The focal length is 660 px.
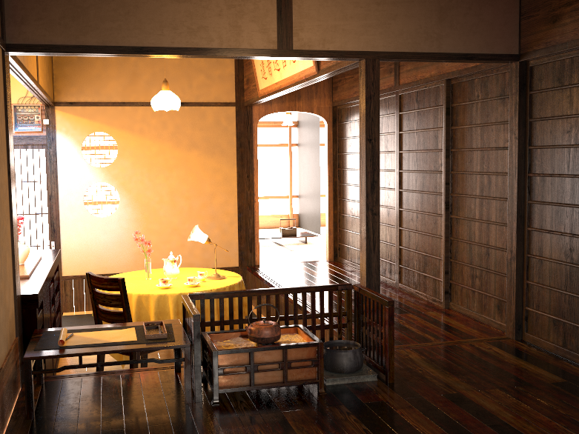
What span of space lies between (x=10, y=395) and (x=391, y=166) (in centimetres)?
450

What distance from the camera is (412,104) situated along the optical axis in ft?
20.8

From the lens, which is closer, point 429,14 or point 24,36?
point 24,36

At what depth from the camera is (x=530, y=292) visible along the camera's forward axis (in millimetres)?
4805

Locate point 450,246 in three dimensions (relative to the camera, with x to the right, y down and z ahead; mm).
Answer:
(1406, 263, 5839)

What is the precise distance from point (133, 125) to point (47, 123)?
98 cm

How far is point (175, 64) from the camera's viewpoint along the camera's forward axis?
7850 millimetres

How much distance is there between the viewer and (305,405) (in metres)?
3.60

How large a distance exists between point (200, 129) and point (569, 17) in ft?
15.6

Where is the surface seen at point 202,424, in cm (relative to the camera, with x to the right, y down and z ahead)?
(-44, 106, 335)

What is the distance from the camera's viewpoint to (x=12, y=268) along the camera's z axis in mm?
3797

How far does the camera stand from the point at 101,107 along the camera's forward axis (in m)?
7.65

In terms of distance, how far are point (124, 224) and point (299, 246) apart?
3.15 m

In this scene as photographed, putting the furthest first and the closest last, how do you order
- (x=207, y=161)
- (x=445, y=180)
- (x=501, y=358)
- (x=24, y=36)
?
(x=207, y=161)
(x=445, y=180)
(x=501, y=358)
(x=24, y=36)

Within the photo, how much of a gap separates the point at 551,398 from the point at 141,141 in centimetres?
555

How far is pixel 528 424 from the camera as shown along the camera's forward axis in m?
3.35

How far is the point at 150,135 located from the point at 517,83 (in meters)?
4.52

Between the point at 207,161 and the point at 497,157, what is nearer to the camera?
the point at 497,157

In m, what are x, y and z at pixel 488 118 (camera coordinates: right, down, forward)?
(1.56, -0.77, 5.22)

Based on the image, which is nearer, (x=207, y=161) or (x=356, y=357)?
(x=356, y=357)

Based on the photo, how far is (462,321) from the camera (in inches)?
213

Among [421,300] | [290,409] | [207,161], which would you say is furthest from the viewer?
[207,161]

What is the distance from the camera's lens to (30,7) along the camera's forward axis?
3.80 meters
